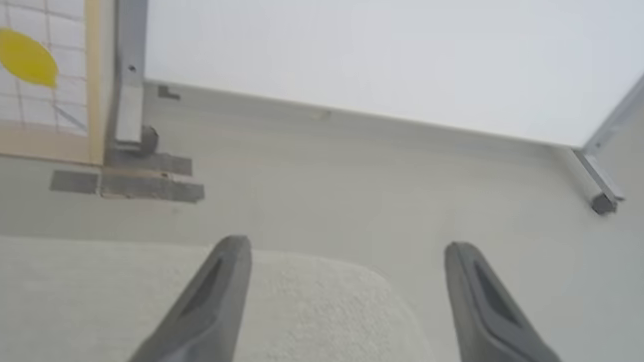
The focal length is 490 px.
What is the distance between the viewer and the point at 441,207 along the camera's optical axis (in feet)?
3.574

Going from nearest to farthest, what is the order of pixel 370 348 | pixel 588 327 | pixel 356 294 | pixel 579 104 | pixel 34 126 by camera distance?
1. pixel 370 348
2. pixel 356 294
3. pixel 34 126
4. pixel 588 327
5. pixel 579 104

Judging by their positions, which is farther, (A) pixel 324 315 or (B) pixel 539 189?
(B) pixel 539 189

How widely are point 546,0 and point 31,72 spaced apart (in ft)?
3.101

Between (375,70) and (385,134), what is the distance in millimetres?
229

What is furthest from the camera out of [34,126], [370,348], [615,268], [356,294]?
[615,268]

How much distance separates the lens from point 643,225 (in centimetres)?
122.4

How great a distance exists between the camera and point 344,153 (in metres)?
1.149

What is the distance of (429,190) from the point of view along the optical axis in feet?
3.684

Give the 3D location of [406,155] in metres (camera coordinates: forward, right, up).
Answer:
(1.199, 0.207, 0.060)

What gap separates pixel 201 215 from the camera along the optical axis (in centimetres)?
91.0

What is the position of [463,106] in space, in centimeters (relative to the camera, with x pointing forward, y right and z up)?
(116.5, 33.3, 17.3)

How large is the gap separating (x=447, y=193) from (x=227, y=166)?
0.494 meters

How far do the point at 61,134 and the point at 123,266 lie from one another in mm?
521

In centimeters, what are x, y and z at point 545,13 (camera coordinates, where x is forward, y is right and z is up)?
(103.2, 46.4, 34.5)

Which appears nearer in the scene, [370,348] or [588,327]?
[370,348]

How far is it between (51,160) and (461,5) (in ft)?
2.660

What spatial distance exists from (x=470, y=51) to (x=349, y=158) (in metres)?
0.346

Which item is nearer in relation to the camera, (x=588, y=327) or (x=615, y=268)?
(x=588, y=327)

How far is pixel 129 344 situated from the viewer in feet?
1.097

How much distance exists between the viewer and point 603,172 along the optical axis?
4.165 ft

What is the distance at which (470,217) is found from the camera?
3.567ft

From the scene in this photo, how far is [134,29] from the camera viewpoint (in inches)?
33.96
